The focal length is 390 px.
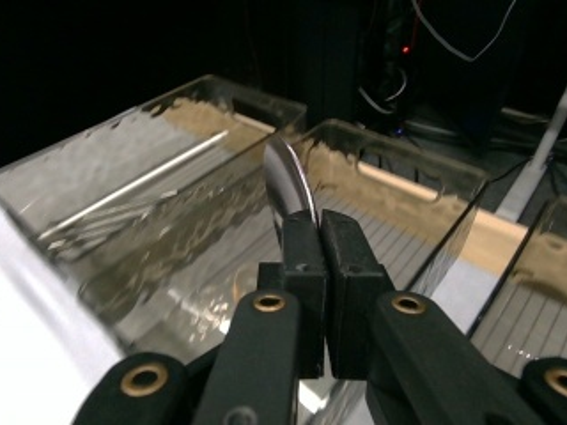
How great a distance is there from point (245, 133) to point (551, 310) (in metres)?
0.351

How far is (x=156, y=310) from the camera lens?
303 millimetres

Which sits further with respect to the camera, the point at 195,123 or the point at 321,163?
the point at 195,123

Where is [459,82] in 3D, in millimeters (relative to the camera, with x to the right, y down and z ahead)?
(645, -478, 1414)

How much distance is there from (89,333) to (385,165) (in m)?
0.283

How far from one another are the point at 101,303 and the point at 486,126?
139.8 cm

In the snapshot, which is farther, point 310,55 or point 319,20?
point 310,55

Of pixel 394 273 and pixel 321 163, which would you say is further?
pixel 321 163

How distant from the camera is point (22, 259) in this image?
35.3cm

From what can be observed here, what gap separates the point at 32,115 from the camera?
37.08 inches

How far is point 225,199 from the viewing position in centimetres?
30.3

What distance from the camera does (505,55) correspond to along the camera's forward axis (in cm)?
116.5

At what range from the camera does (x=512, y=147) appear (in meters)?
1.595

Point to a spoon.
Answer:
(289, 181)

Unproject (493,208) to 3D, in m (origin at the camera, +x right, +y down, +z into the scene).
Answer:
(0.735, -0.016, 1.354)

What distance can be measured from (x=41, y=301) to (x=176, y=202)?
0.148m

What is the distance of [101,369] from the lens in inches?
10.62

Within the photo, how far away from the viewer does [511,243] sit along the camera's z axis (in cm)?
34.1
